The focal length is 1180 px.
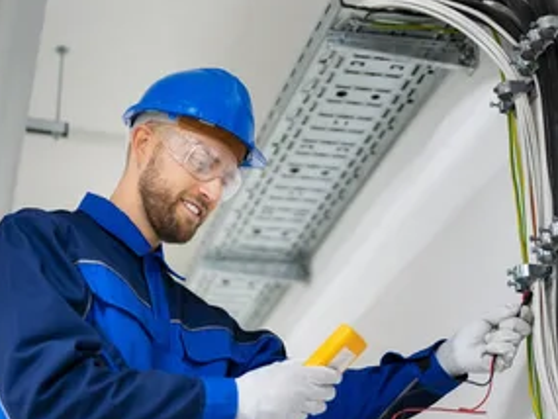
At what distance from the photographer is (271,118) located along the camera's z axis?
7.86 feet

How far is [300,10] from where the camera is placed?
2546mm

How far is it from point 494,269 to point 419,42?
1.47 feet

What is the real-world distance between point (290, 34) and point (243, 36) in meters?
0.10

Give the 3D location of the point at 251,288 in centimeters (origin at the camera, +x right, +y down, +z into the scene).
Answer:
(-7, 22, 320)

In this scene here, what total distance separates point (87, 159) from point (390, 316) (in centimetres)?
103

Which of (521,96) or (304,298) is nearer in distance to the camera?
(521,96)

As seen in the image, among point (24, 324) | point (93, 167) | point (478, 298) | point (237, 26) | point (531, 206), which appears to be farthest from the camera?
point (93, 167)

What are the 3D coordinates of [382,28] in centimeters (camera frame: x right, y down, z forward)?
(19, -32, 210)

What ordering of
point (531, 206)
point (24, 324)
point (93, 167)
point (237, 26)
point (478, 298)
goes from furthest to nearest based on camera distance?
point (93, 167) → point (237, 26) → point (478, 298) → point (531, 206) → point (24, 324)

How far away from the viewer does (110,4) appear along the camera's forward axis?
2544 millimetres

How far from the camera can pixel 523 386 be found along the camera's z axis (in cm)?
176

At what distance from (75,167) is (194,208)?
56.7 inches

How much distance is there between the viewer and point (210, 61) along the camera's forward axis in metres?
2.72

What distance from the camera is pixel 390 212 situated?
8.55 feet

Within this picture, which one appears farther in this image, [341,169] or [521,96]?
[341,169]

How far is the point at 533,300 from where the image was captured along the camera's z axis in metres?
1.62

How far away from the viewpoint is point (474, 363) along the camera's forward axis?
164 centimetres

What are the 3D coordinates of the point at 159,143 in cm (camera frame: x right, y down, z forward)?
(-18, -10, 180)

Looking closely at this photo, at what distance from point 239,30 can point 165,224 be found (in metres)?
0.95

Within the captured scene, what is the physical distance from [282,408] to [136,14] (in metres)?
1.36

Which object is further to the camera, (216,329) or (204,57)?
(204,57)

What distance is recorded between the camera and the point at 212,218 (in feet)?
9.97
